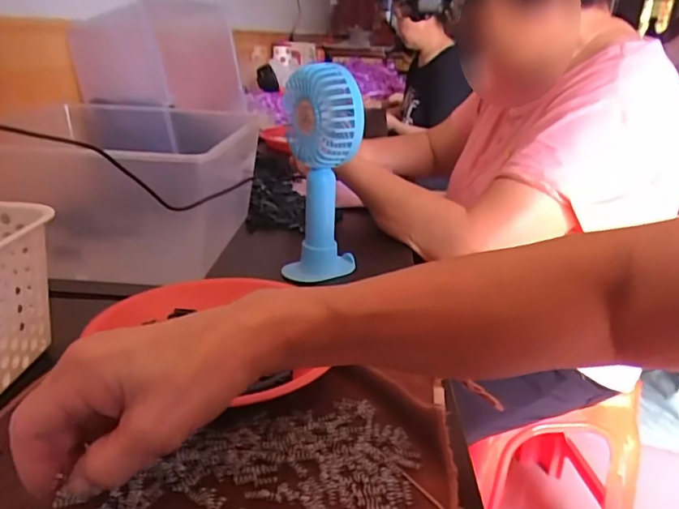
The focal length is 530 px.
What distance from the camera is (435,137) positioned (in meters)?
1.07

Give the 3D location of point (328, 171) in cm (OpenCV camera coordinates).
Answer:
(-1.1, -8.7, 55.7)

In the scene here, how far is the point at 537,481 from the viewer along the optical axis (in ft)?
4.43

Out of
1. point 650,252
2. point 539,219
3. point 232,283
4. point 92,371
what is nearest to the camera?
point 92,371

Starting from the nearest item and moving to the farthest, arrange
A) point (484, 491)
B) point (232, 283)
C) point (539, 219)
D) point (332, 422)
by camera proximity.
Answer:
point (332, 422) < point (232, 283) < point (539, 219) < point (484, 491)

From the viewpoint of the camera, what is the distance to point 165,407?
0.25 metres

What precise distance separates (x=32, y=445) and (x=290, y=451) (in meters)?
0.14

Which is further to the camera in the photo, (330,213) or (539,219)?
(539,219)

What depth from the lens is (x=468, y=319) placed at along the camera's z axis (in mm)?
302

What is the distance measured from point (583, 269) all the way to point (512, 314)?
0.05 m

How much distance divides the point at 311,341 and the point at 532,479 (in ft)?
4.26

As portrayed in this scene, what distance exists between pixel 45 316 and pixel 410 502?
31.0 centimetres

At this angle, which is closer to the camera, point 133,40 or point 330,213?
point 330,213

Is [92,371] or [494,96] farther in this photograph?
[494,96]

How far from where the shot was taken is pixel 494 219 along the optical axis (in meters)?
0.65

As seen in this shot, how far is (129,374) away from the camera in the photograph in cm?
24.5

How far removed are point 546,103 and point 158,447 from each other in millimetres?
643

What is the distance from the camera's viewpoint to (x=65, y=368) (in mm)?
240

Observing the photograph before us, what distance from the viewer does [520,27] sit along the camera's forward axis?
85.4 cm

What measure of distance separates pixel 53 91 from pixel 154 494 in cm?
73.2

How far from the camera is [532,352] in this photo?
1.023 feet

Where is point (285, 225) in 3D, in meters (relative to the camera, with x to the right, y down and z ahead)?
(-0.075, -0.041, 0.751)

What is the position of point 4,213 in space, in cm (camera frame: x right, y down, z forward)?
(-26.6, -3.3, 42.3)
